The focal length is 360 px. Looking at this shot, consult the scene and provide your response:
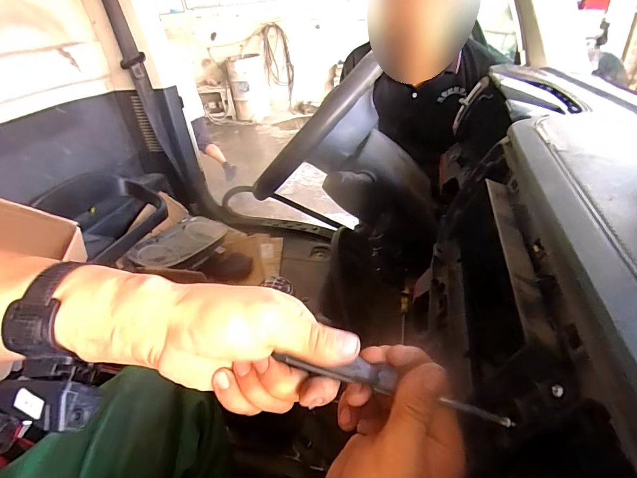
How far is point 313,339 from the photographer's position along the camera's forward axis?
0.706ft

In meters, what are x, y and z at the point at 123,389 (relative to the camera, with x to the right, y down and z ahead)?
(-0.226, 0.174, 0.417)

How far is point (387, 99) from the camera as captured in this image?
3.341ft

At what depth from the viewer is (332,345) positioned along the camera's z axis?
22.1cm

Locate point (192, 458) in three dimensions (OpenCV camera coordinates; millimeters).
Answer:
(-133, 231, 381)

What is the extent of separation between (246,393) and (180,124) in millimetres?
1020

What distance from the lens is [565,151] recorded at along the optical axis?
0.350 m

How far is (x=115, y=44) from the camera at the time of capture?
0.946 meters

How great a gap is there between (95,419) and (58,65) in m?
0.934

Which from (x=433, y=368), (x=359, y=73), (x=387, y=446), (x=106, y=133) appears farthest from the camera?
(x=106, y=133)

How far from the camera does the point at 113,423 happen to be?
0.394 m

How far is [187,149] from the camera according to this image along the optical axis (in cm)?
111.9

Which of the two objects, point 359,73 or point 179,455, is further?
point 359,73

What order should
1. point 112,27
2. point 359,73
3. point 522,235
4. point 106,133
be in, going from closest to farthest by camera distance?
point 522,235 → point 359,73 → point 112,27 → point 106,133

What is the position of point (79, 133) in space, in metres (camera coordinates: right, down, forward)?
(-0.657, -0.290, 0.994)

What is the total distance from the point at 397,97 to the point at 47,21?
90.0 cm

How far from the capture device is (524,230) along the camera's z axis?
30.8cm

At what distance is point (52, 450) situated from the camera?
1.254ft

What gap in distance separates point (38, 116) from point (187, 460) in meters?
0.926

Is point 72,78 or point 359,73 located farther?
point 72,78

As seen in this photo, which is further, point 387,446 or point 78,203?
point 78,203

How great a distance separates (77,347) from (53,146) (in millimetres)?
921

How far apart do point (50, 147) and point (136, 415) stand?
0.839m
